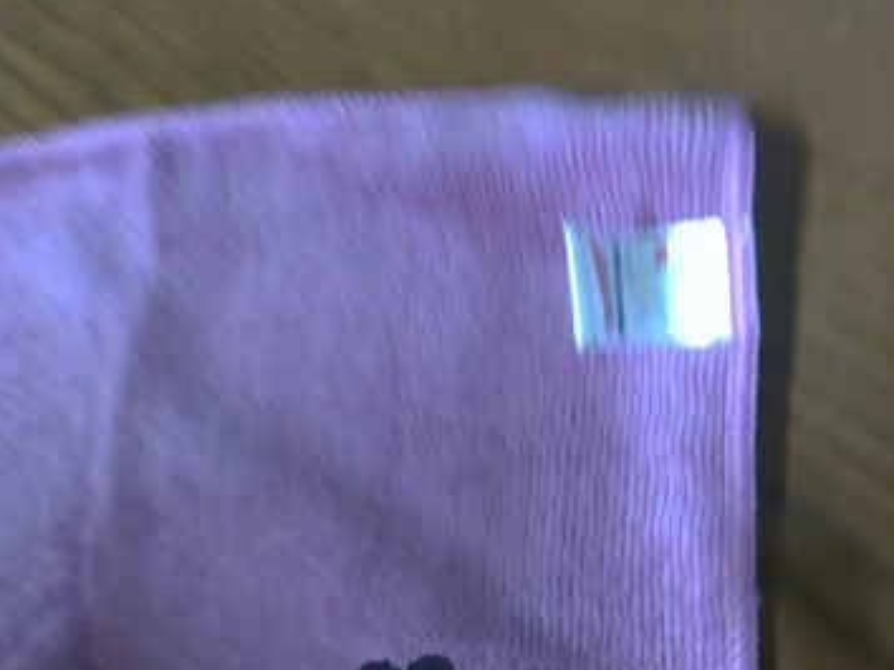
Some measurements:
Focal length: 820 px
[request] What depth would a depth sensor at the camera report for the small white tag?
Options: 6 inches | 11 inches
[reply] 6 inches
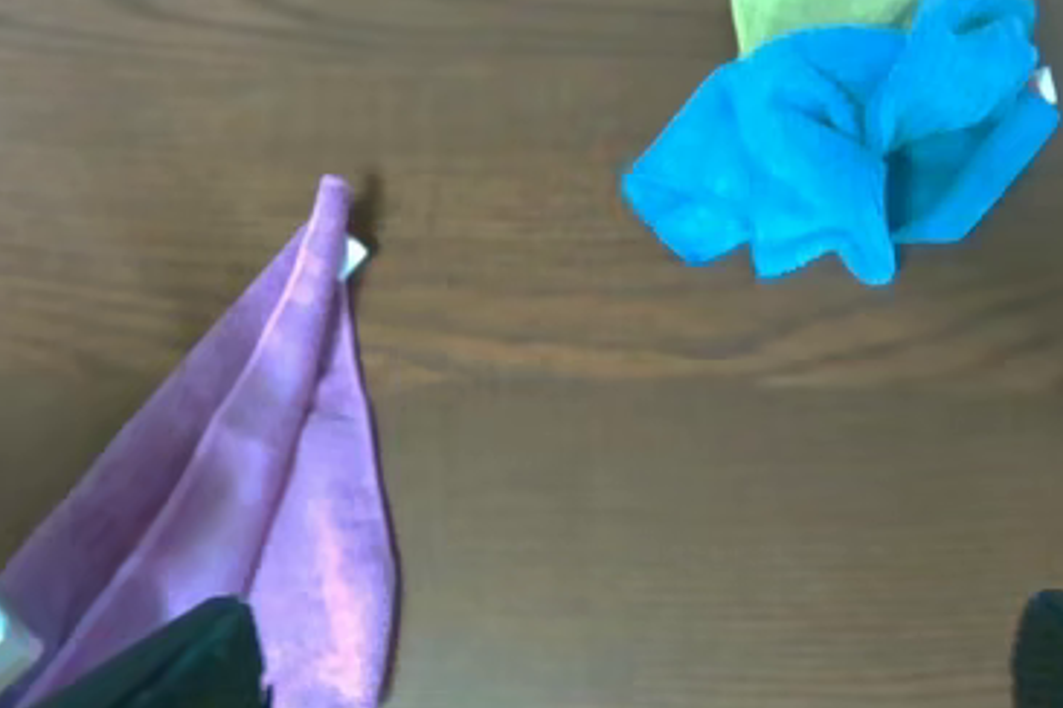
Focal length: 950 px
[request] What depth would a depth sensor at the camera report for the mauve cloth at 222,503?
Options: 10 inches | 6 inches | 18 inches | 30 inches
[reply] 18 inches
